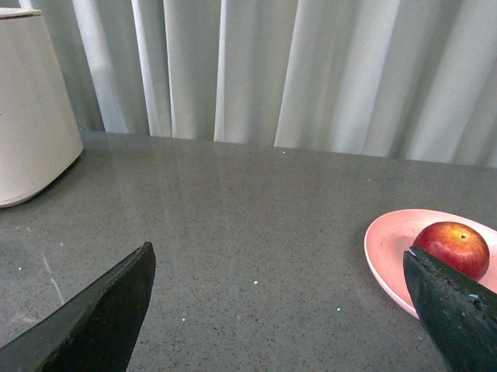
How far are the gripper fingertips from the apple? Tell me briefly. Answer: My estimate: 0.351 m.
